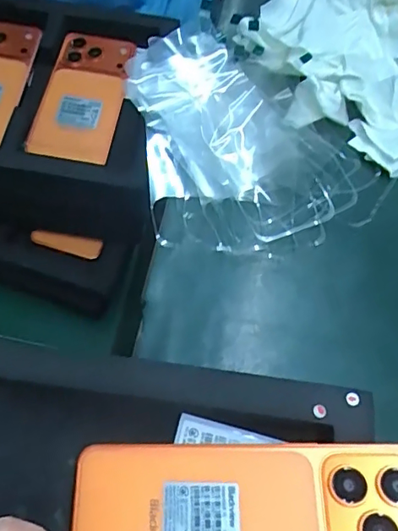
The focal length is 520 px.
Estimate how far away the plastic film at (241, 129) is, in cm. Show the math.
Edges: (148, 171), (380, 171)
Actual size: about 15.9 cm
Apparent size = 380 - 148 = 232 px
Distance = focal length * actual size / apparent size = 520 * 15.9 / 232 = 35.6 cm
